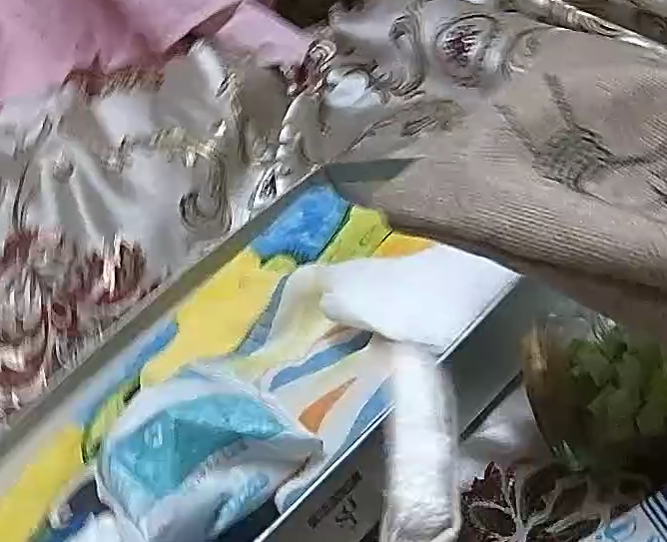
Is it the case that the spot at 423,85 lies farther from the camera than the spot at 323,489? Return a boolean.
True

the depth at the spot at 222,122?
It's roughly 23.7 inches from the lens.

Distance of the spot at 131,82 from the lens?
Approximately 24.8 inches.

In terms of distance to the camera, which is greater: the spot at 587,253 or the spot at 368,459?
The more distant is the spot at 368,459.

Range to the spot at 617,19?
Its depth is about 17.1 inches.

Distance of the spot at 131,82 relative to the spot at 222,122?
Approximately 4.0 inches.

